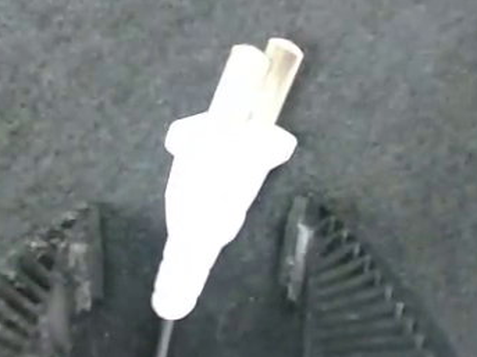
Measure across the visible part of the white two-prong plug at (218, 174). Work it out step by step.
True size ~ 1.9 cm
Endpoints: (165, 140), (255, 198)
Apparent size = sqrt((255 - 165)**2 + (198 - 140)**2) = 107 px
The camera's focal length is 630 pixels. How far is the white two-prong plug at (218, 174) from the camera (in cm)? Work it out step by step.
Distance = focal length * true size / apparent size = 630 * 1.9 / 107 = 11.2 cm
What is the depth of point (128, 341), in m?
0.13
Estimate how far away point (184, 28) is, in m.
0.11
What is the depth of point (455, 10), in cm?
11.0
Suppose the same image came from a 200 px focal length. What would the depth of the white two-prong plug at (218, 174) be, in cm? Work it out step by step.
Distance = focal length * true size / apparent size = 200 * 1.9 / 107 = 3.6 cm
